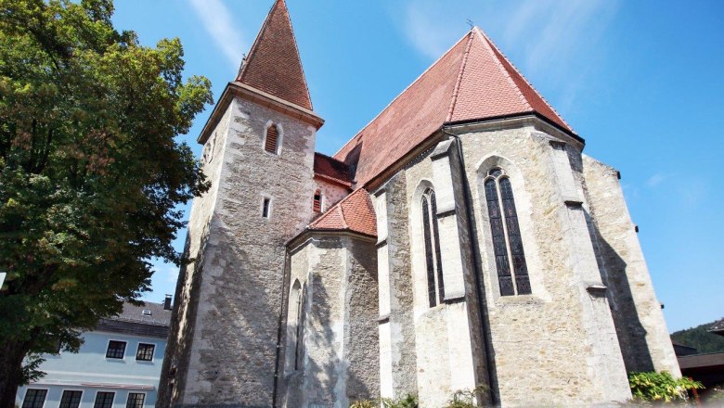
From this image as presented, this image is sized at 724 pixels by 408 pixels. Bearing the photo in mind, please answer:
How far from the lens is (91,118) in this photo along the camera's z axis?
859cm

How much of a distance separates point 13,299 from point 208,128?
10.6 meters

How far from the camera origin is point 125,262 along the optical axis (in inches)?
370

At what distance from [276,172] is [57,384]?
56.6ft

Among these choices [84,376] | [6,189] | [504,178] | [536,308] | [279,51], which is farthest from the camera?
[84,376]

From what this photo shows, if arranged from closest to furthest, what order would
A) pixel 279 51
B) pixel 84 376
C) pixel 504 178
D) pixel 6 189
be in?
pixel 6 189 → pixel 504 178 → pixel 279 51 → pixel 84 376

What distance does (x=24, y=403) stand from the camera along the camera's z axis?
21.2 metres

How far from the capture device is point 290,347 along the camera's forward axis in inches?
492

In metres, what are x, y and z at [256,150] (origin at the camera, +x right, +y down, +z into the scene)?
(-3.70, -1.87, 15.29)

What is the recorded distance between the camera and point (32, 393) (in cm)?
2158

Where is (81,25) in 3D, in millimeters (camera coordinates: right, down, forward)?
(-6696, -4261, 10391)

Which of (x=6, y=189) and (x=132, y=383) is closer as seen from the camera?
(x=6, y=189)

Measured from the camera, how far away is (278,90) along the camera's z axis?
17.1 metres

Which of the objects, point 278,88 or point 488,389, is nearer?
point 488,389

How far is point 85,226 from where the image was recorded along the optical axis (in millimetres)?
8391

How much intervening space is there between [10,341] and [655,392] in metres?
13.1

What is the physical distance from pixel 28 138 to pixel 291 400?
28.2 feet

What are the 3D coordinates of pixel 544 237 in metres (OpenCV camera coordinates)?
(4.19, 0.78, 10.01)

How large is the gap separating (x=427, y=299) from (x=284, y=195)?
21.8 feet

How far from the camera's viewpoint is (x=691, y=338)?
5419cm

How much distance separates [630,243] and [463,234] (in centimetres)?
427

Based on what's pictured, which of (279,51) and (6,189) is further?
(279,51)

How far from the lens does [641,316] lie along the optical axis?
1020cm
